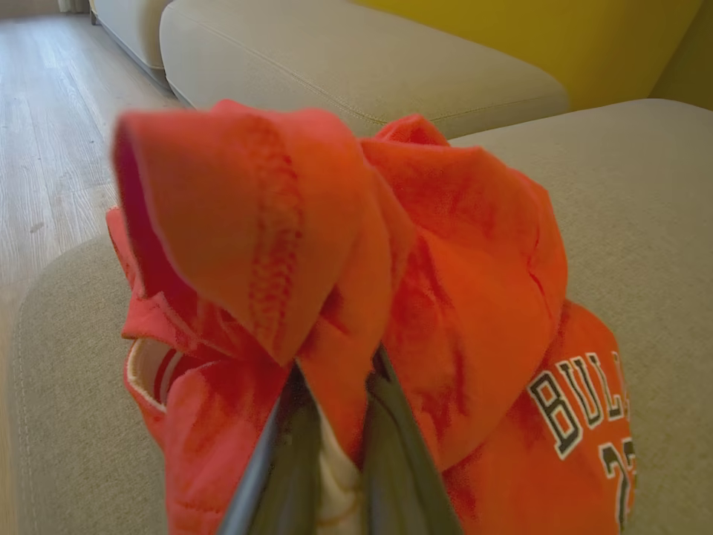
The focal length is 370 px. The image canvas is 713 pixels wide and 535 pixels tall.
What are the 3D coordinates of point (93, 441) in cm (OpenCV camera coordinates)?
(-11.5, 7.7, 15.3)

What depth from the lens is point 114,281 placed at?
0.718 feet

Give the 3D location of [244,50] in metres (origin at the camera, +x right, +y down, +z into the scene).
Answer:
(-0.223, -0.435, 0.714)

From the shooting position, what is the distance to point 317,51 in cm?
67.3

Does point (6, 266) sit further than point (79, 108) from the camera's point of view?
No

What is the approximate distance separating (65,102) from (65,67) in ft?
1.48

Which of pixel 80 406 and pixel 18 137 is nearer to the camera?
pixel 80 406

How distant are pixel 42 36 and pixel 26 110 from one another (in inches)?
45.72

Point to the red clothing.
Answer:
(458, 259)

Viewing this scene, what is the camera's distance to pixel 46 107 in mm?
1199

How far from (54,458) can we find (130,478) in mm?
43

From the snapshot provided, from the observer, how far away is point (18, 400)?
17.3 centimetres

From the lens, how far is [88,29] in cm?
199.5

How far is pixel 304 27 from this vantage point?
2.611ft

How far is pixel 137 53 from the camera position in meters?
1.34

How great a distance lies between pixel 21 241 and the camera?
0.72m

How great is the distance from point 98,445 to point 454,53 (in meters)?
0.83

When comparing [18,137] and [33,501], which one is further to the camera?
[18,137]

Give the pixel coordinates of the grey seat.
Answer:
(696, 224)
